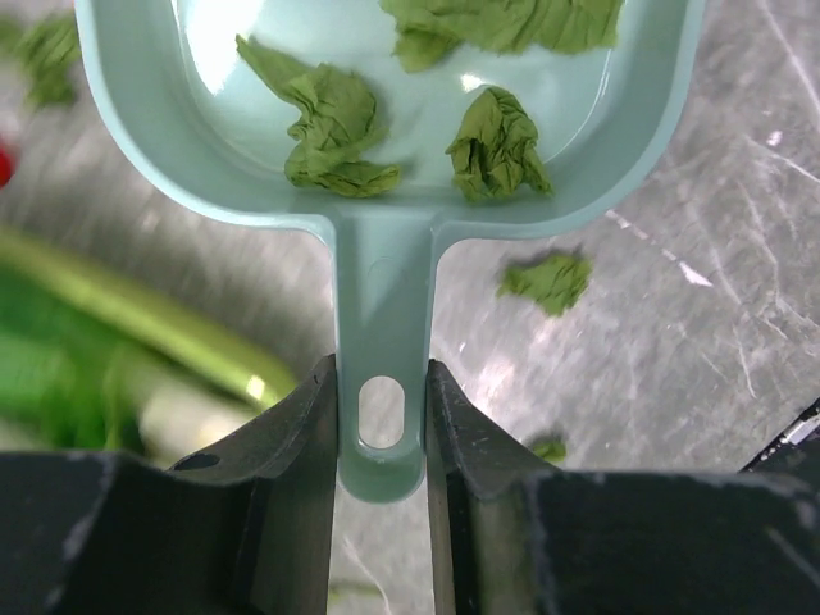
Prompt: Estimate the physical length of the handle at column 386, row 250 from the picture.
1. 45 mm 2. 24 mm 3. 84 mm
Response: 3

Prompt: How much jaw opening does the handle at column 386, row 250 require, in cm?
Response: 2.5 cm.

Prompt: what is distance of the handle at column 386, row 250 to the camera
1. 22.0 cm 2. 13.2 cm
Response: 2

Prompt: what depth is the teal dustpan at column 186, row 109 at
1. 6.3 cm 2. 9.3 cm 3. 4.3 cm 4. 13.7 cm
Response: 4

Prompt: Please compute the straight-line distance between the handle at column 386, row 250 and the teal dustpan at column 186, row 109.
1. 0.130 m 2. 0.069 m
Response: 2

